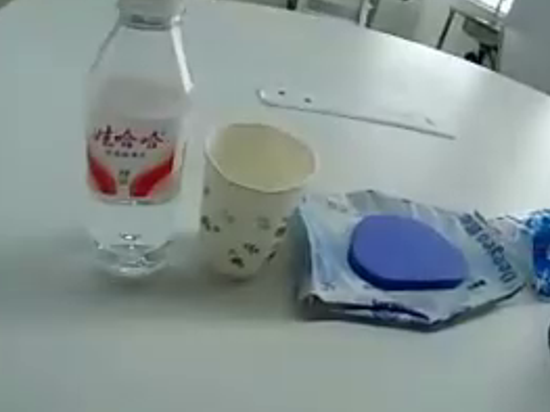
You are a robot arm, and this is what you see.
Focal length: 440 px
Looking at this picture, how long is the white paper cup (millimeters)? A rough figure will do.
97
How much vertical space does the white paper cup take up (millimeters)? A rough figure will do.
77
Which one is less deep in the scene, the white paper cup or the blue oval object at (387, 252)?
white paper cup
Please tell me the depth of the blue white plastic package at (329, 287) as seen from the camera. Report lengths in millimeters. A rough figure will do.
284
